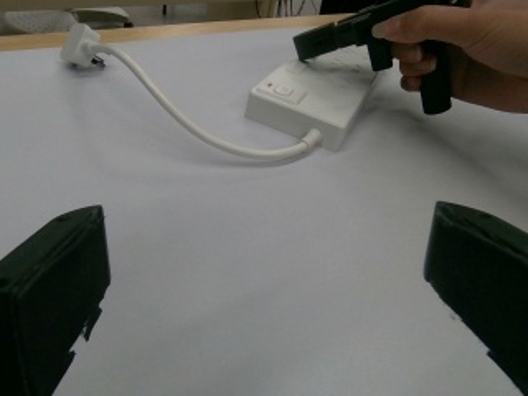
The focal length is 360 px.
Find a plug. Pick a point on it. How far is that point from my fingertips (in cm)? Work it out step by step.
Where the fingertips would meet: at (260, 222), depth ≈ 11.4 cm
Plug: at (81, 37), depth ≈ 32.5 cm
Ahead = object depth − fingertip depth = 32.5 − 11.4 = 21.1 cm
Right of the fingertips ≈ -14.5 cm
Down from the fingertips ≈ -15.5 cm
Straight-line distance = √(ahead² + right² + down²) = √(21.1² + (-14.5)² + (-15.5)²) = 29.9 cm
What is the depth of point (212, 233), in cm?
22.1
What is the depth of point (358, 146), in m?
0.310
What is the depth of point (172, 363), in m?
0.163
